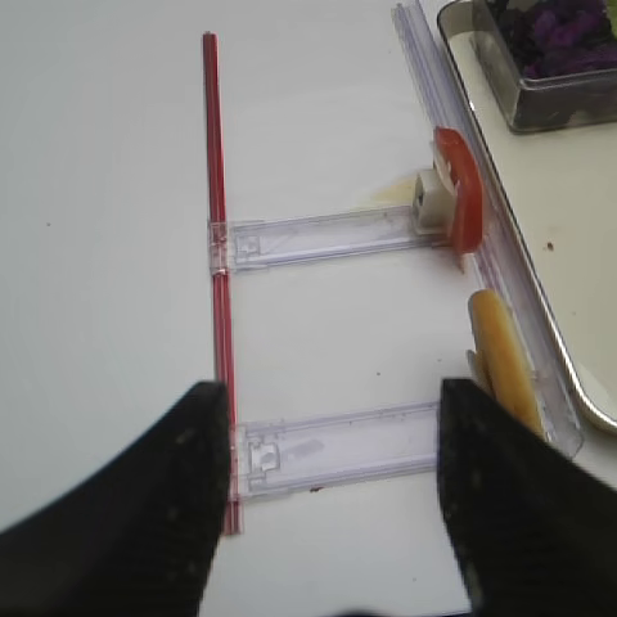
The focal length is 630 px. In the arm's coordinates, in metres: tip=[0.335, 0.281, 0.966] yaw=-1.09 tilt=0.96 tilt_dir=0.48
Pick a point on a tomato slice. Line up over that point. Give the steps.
Tomato slice: at (467, 224)
Where the gripper would land: (334, 589)
Error right in the image ~ 0.079 m
Error up in the image ~ 0.181 m
Image right, in the arm's axes = (cos(yaw), sin(yaw)) = (cos(-1.09), sin(-1.09)) = (0.462, -0.887)
Image up, in the arm's axes = (-sin(yaw), cos(yaw)) = (0.887, 0.462)
Move = error right * image right + error up * image up = 0.079 * (0.462, -0.887) + 0.181 * (0.887, 0.462) = (0.197, 0.014) m
Target = tip + move = (0.335, 0.281) + (0.197, 0.014) = (0.532, 0.295) m
Distance to move = sqrt(0.197**2 + 0.014**2) = 0.197 m
Lined up already (within 0.02 m)? 0.197 >= 0.02, so no
